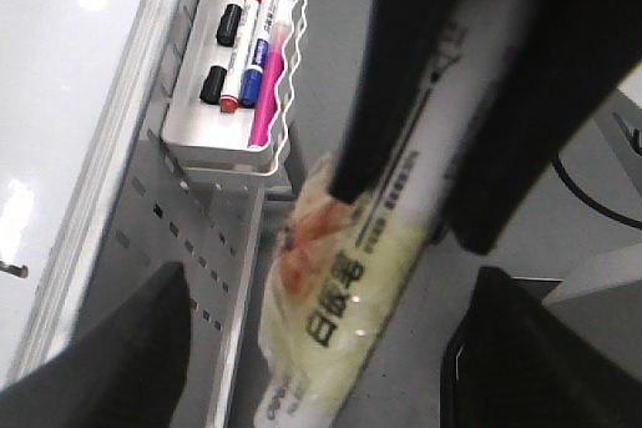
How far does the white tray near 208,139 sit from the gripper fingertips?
Approx. 389 mm
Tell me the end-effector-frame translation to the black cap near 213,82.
91 mm left, 68 mm down and 401 mm forward
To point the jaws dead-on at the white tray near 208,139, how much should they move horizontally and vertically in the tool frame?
92 mm left and 105 mm down
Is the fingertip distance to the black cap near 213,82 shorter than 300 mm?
No
